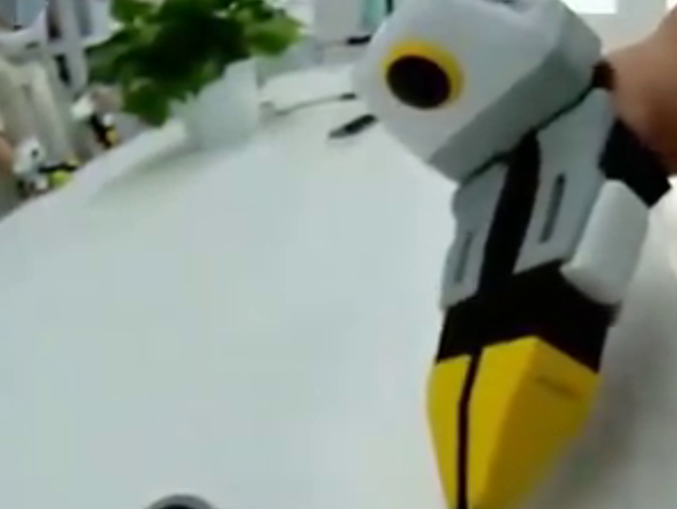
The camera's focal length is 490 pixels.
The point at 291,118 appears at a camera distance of 850 mm.
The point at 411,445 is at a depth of 172 mm.
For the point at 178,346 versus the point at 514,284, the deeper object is the point at 178,346.
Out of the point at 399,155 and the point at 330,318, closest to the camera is the point at 330,318.
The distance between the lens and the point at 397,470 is 163 mm.
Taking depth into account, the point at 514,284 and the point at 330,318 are 143 mm apart.
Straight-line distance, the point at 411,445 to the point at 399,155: 379 mm.
